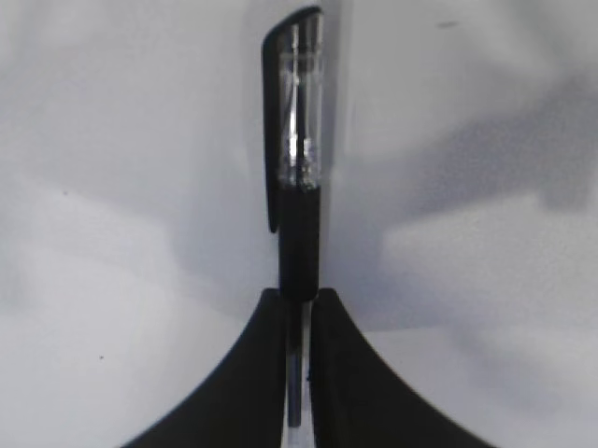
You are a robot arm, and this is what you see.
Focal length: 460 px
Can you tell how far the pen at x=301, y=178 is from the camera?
Approximately 10 cm
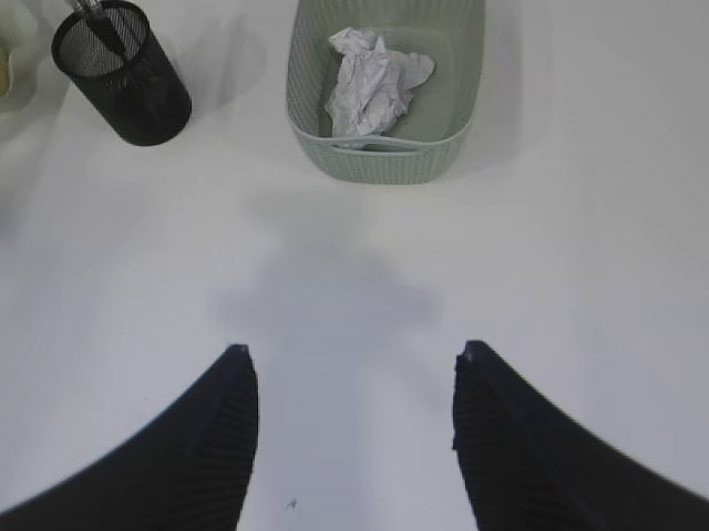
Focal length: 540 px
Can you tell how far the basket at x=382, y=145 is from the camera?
Approximately 44 cm
